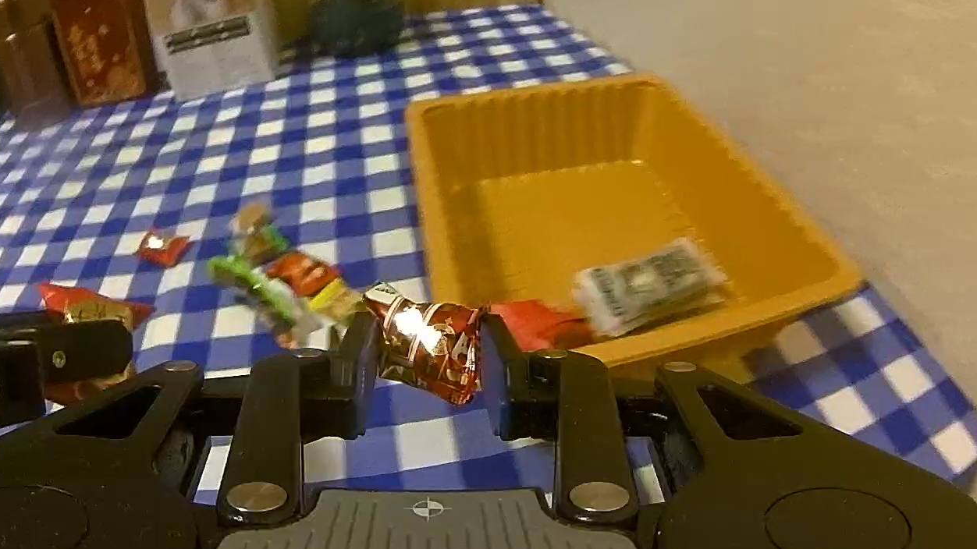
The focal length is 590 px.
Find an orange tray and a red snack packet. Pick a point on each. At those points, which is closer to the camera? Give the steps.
Orange tray: at (538, 185), depth ≈ 45.5 cm
Red snack packet: at (430, 351), depth ≈ 13.6 cm
Depths: 13.6 < 45.5
Closer to the camera: red snack packet
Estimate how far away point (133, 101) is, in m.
0.71
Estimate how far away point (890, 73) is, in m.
0.27
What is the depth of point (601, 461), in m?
0.06
